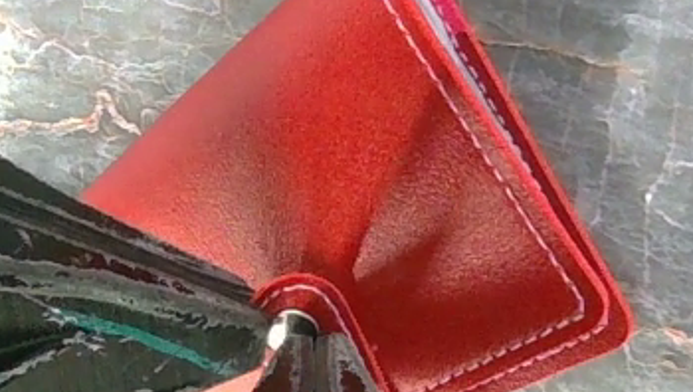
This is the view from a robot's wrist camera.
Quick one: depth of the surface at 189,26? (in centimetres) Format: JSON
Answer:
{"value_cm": 17.6}
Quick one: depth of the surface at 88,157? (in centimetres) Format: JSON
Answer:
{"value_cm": 20.0}
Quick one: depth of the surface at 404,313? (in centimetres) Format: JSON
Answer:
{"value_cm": 14.0}
